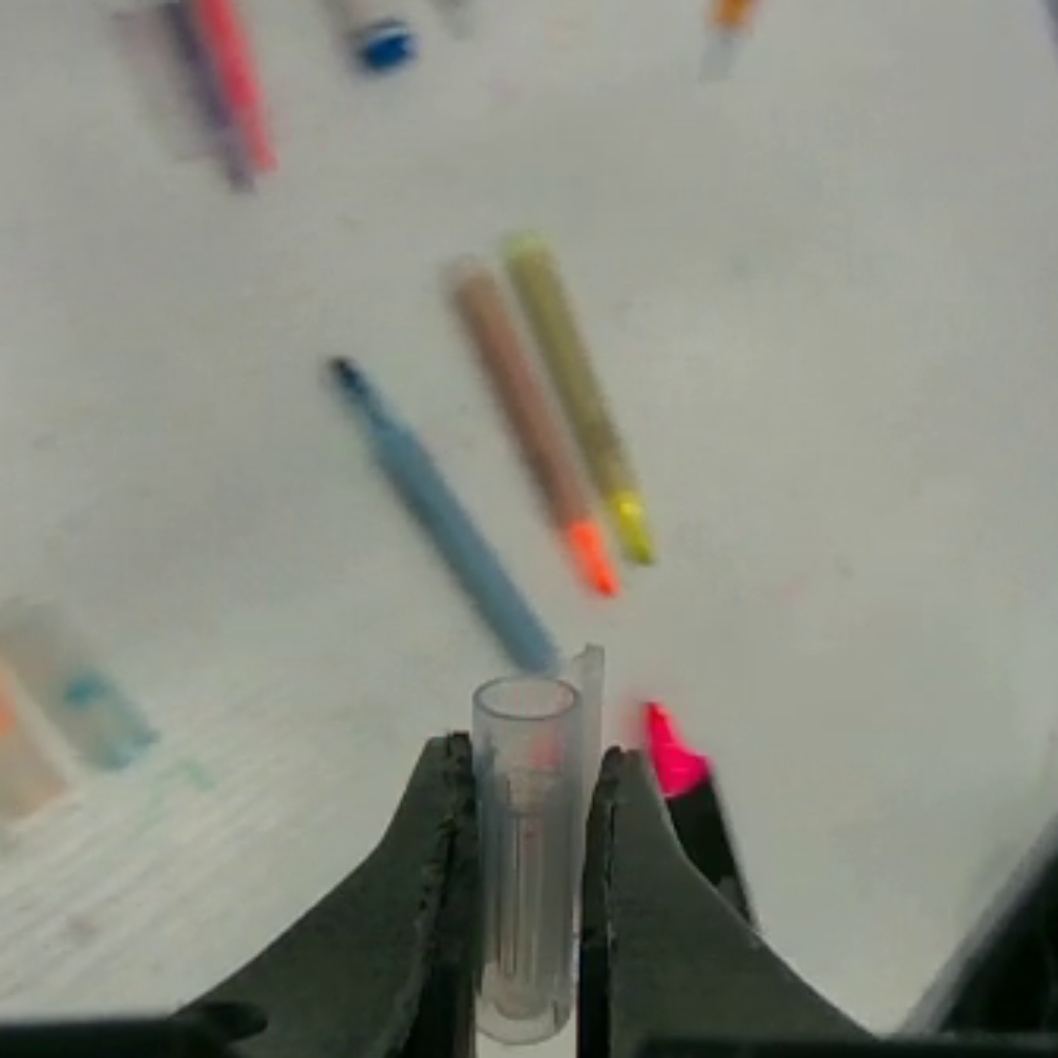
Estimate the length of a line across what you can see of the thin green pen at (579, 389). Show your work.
True span: about 10.5 cm
Endpoints: (520, 237), (647, 563)
Span in pixels = sqrt((647 - 520)^2 + (563 - 237)^2) = 350 px
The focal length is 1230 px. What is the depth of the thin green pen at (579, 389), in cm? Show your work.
Distance = focal length * true span / span in pixels = 1230 * 10.5 / 350 = 36.9 cm
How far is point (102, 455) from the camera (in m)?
0.27
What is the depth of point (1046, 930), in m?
0.52
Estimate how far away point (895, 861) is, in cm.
46.7
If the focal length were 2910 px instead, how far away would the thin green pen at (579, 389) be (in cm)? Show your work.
Distance = focal length * true span / span in pixels = 2910 * 10.5 / 350 = 87.3 cm
